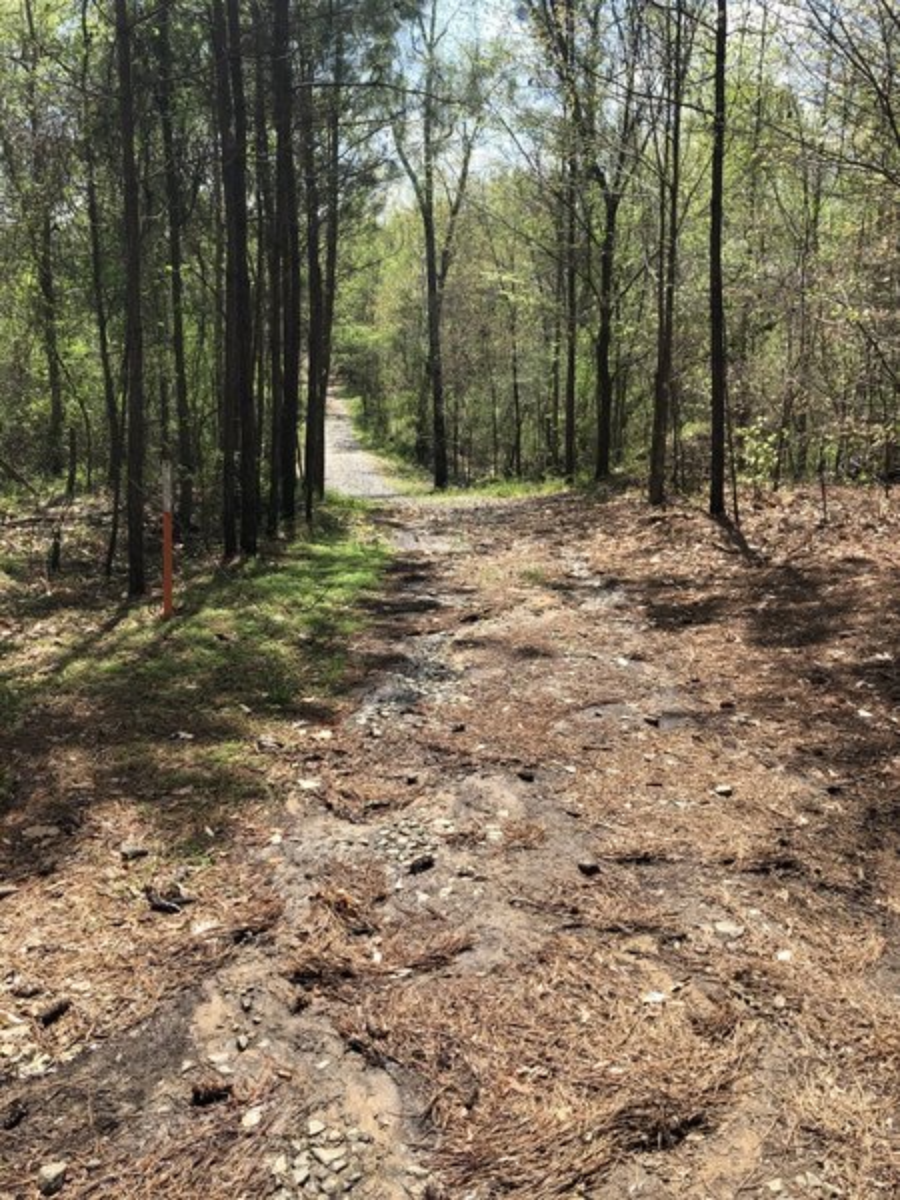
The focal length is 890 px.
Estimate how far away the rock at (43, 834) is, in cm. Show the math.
Edge pixels: (22, 832), (60, 832)
True size ≈ 19.3 cm
Apparent size = 60 - 22 = 38 px
Depth = focal length · true size / apparent size = 890 · 19.3 / 38 = 452.0 cm
